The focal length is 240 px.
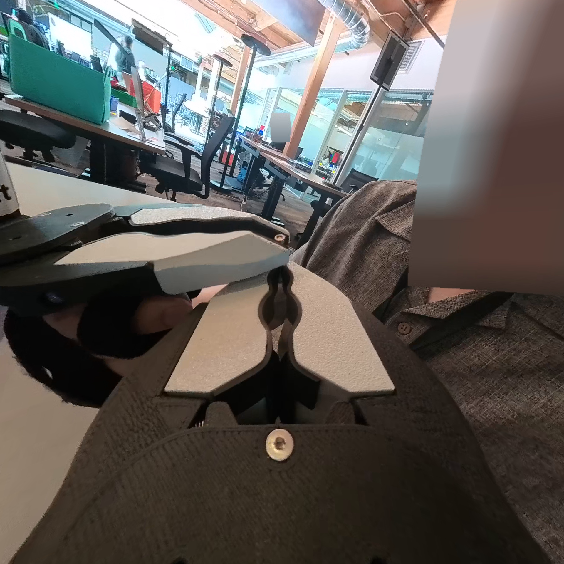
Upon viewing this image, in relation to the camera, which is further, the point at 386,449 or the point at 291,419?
the point at 291,419

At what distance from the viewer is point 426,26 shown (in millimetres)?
3108

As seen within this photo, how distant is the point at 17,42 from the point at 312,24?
3832mm

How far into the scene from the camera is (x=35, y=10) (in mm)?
4167

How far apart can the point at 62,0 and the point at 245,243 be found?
8.018m

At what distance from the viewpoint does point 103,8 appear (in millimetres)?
4733

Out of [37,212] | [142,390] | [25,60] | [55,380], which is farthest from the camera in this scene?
[25,60]

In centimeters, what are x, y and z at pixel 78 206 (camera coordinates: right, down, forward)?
(-12.5, -4.6, 14.5)

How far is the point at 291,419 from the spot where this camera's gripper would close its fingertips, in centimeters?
15.4

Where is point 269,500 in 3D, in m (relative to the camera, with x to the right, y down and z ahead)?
(-0.002, 0.039, 0.042)

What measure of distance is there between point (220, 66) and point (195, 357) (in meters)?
6.151

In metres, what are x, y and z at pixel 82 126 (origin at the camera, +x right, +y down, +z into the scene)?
(-1.153, -0.899, 1.371)

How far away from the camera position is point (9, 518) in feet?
0.576

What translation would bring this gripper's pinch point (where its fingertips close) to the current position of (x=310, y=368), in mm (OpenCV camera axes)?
(9, 35, -74)

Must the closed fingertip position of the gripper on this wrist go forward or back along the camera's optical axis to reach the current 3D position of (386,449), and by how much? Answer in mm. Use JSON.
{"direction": "back", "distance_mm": 95}

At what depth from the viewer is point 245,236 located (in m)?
0.104

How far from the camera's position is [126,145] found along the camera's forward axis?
5.132 feet

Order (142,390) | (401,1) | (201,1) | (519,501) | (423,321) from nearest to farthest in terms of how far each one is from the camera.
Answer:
1. (142,390)
2. (519,501)
3. (423,321)
4. (401,1)
5. (201,1)

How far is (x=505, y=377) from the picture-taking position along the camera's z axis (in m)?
0.176

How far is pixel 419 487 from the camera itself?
1.71 inches

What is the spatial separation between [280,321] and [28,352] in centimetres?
24.0

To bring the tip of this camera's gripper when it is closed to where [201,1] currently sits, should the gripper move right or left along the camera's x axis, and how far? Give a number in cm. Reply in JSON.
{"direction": "left", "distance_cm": 170.2}

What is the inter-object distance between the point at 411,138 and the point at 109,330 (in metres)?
5.143

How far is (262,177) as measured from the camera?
4.378m

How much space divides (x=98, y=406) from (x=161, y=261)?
0.402 feet

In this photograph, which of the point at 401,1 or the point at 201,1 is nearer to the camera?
the point at 401,1

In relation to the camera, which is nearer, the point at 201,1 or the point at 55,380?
the point at 55,380
